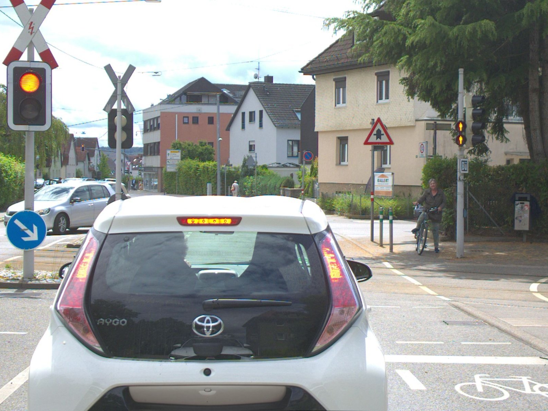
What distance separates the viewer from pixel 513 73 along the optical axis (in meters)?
29.0

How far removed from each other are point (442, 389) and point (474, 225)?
66.3 feet

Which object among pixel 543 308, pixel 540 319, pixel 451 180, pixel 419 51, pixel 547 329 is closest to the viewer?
pixel 547 329

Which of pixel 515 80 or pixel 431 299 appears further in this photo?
pixel 515 80

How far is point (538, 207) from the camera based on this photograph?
2767cm

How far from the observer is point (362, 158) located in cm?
5560

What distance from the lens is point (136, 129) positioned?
1183 inches

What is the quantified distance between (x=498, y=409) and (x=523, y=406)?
0.20 metres

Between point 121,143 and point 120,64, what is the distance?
2000 mm

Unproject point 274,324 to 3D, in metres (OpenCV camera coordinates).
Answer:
(0.00, 0.51, 5.03)

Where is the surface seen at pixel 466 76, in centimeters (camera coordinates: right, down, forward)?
(433, -287, 2640)

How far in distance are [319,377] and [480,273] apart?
18006 mm

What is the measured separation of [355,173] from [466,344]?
145 ft

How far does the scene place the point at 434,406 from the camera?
8384 millimetres

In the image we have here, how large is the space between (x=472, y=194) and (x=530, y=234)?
3.81 metres

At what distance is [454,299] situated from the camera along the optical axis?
17620mm

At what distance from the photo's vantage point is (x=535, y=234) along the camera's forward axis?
28102mm

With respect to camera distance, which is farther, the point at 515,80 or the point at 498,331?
the point at 515,80

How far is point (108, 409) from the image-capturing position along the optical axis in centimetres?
505

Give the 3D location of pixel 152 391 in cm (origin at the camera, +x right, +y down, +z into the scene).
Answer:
(-52, 80, 505)

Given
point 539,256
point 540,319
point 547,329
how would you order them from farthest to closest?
point 539,256 > point 540,319 > point 547,329

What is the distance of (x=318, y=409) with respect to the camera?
16.6 feet

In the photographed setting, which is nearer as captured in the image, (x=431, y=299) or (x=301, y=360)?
(x=301, y=360)
